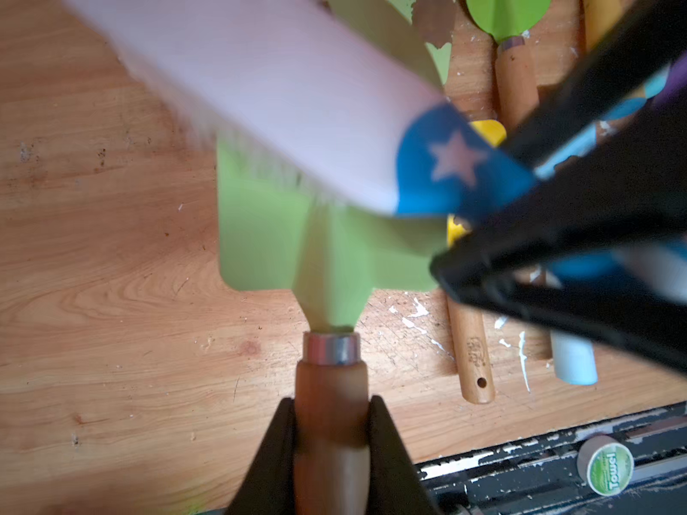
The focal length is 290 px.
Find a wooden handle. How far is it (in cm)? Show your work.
Position in the image: (466, 346)
Opposite edges: (455, 353), (487, 347)
Size in pixels = sqrt((487 - 455)^2 + (353 - 347)^2) = 33 px
True size: about 2.3 cm
Depth = focal length * true size / size in pixels = 290 * 2.3 / 33 = 20.2 cm
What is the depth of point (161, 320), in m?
0.211
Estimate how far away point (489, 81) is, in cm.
22.3
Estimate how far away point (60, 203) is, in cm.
19.8
